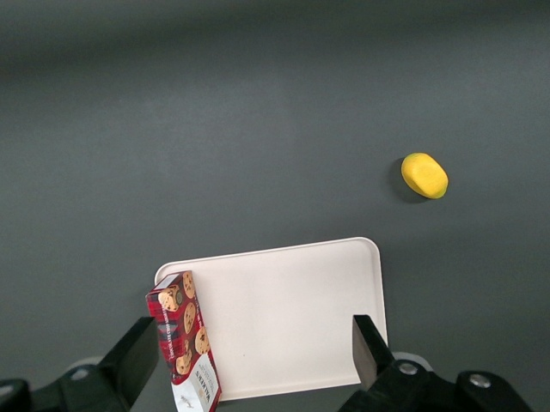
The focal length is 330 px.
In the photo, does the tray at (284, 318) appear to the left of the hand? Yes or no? no
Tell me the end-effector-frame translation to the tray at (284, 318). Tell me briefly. It's 1.1in right, 7.9in down and 15.1in forward.
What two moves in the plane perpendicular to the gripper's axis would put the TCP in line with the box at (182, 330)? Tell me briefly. Shift 5.2in left and 7.4in down.
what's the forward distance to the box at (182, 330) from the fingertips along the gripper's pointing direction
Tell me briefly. 12.6in.
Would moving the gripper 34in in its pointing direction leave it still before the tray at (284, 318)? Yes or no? no
